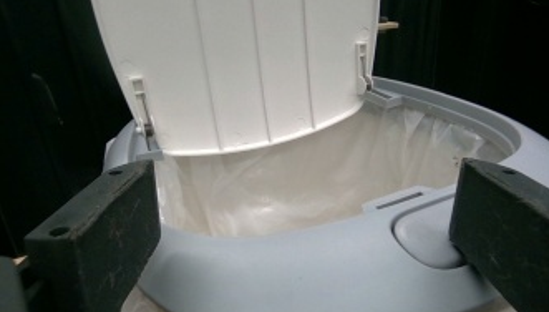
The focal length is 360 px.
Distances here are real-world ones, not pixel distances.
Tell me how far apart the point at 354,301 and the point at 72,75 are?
1983 millimetres

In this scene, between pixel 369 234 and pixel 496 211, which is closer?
pixel 496 211

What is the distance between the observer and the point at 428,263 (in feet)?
0.284

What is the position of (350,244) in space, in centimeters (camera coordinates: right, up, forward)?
(2.2, -2.5, 10.3)

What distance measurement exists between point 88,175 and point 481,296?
1.916 metres

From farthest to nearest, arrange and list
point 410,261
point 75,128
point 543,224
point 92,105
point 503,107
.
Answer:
point 92,105
point 75,128
point 503,107
point 410,261
point 543,224

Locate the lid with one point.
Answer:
(239,40)

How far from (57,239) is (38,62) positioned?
1546mm

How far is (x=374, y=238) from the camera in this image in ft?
0.342

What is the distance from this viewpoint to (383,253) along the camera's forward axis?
3.95 inches

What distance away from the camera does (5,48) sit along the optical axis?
1.130m

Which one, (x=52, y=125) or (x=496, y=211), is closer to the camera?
(x=496, y=211)

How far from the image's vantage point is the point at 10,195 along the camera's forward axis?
1.223m

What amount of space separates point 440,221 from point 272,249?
1.83 inches

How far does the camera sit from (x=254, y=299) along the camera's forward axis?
0.301ft

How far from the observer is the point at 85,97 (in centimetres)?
186.3

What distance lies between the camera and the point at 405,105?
9.70 inches

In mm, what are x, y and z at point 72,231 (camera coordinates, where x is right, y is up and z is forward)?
(-35, -13, 62)
